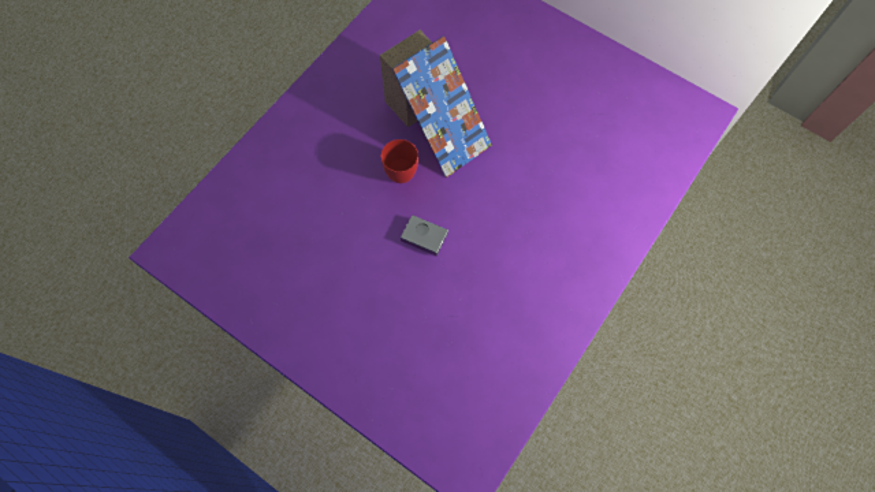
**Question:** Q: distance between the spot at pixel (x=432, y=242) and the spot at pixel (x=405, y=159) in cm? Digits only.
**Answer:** 16.3

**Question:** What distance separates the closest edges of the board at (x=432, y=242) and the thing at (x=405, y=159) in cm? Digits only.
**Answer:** 6.1

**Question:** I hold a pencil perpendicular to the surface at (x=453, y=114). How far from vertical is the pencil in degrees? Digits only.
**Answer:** 49

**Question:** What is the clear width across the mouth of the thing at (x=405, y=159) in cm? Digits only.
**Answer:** 5.7

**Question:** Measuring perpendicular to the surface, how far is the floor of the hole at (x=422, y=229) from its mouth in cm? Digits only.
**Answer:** 0.5

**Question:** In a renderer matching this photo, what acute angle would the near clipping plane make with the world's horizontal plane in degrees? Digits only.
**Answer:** 21

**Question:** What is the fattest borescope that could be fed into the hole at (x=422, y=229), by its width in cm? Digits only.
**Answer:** 2.2

